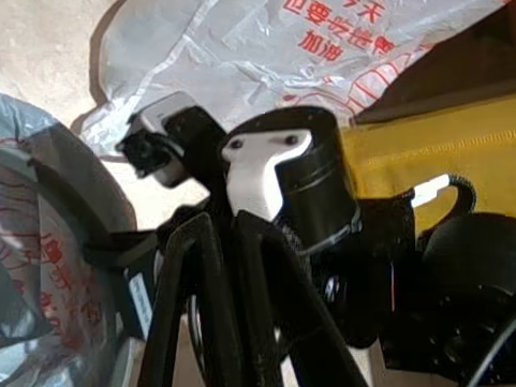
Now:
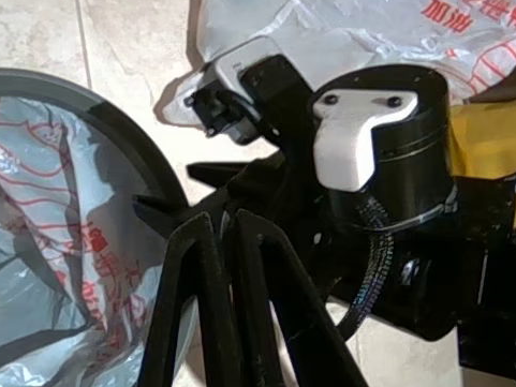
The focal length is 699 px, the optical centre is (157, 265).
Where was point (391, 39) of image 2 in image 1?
[273, 69]
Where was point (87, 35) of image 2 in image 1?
out of view
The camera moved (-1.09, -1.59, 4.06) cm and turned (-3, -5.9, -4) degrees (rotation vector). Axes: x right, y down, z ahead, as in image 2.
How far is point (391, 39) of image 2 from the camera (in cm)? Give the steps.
Match in image 1: (273, 69)
Lens distortion: small
With the camera's turn undone = (273, 69) rotated by (3, 5.9, 4) degrees = (366, 35)
Parallax in x = 366 - 391 = -25 px
Pixels from centre = 366 - 157 = 209 px
Depth = (focal length * move right - pixels from centre * move ahead) / parallax = (699 * (-1.09) - 209 * 4.06) / (-25) = (-761.91 - 848.54) / (-25) = -1610.45 / (-25) = 64.4 cm
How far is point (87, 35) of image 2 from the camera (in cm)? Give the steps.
Match in image 1: out of view, so can't triangulate
Depth: about 72.0 cm
